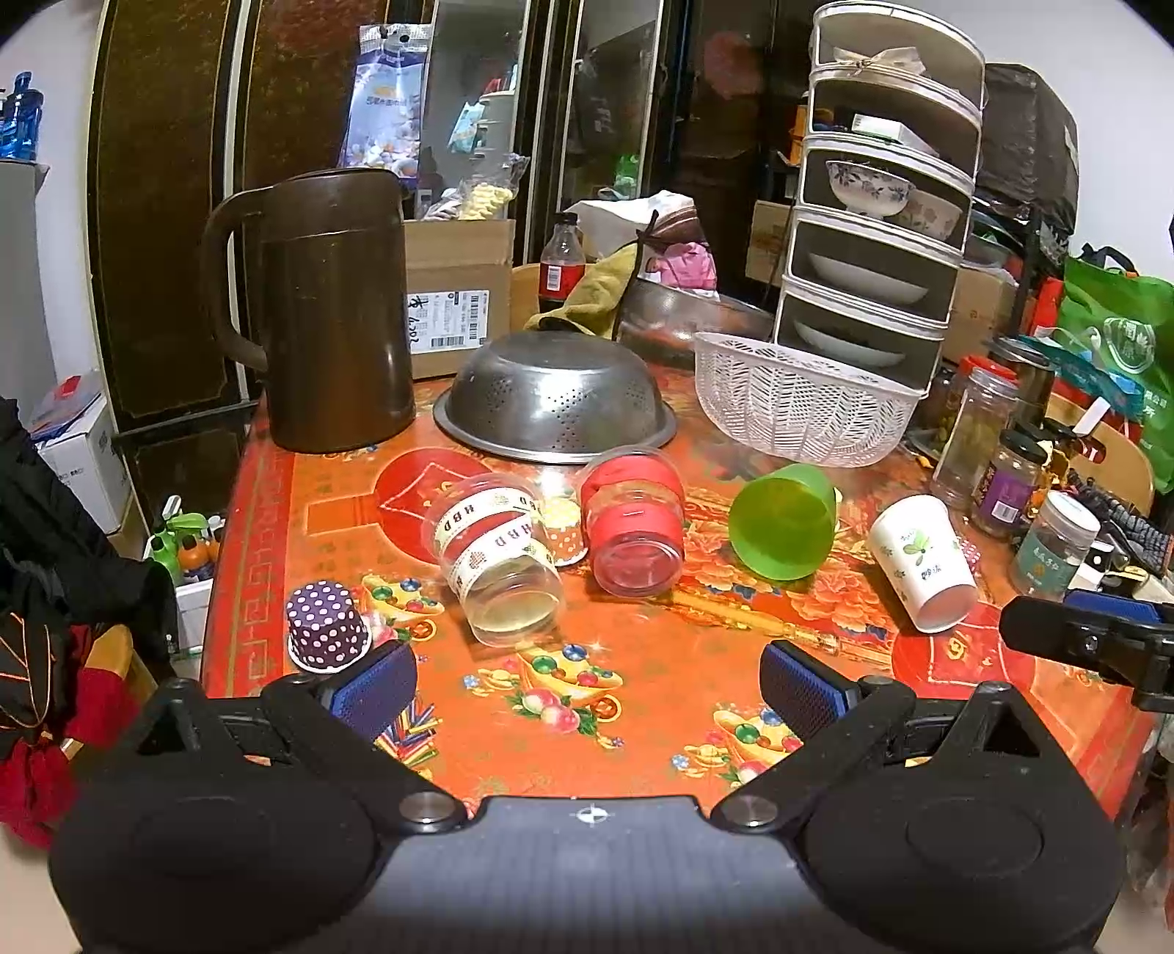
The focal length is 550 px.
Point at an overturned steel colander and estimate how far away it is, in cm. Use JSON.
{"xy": [555, 396], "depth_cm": 47.1}
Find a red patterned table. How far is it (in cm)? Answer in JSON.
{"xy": [638, 704], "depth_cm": 26.4}
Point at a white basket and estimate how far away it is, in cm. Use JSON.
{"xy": [799, 408], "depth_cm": 41.0}
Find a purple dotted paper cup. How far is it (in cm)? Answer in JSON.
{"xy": [326, 624], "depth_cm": 24.5}
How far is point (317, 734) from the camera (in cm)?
7.4
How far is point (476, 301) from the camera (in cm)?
59.1
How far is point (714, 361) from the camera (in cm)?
45.3
